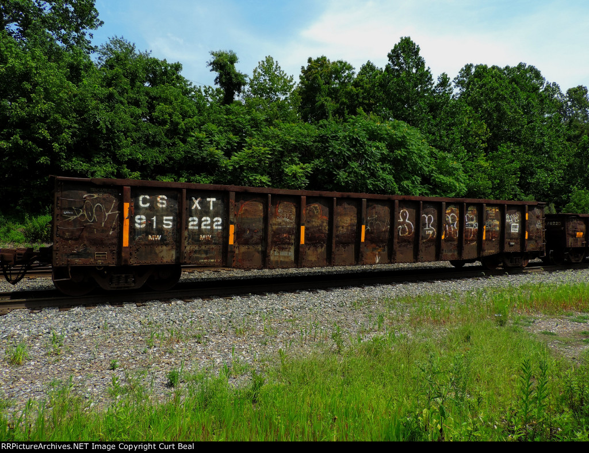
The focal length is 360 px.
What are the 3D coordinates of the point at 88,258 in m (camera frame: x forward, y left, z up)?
(7.88, 4.48, -0.69)

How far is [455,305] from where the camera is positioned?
824cm

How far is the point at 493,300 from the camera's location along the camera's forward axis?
27.1 feet

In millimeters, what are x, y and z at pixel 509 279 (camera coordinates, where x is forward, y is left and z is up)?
(11938, -7061, -1730)

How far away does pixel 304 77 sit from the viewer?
37531mm

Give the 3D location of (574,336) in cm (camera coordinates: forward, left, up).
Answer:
(646, -498, -196)

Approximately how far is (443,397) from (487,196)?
79.6 feet

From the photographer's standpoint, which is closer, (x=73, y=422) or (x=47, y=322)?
(x=73, y=422)

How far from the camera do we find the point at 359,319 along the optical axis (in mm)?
7461

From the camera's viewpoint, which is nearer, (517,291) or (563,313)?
(563,313)

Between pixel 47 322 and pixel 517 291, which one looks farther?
pixel 517 291

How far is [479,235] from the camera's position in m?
12.7

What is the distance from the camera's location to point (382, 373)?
4.66 meters

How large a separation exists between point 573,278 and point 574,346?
7.84 m

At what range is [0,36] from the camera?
66.7 feet

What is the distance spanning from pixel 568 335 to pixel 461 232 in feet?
19.9

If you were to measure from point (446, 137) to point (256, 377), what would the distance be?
24.1m

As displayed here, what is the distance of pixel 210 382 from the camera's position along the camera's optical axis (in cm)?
432

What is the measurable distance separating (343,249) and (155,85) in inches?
914

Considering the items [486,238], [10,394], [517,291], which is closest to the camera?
[10,394]

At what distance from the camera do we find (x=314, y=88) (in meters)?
35.1

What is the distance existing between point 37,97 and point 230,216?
1636 centimetres

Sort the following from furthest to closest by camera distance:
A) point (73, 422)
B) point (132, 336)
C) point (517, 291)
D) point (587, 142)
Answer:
point (587, 142)
point (517, 291)
point (132, 336)
point (73, 422)
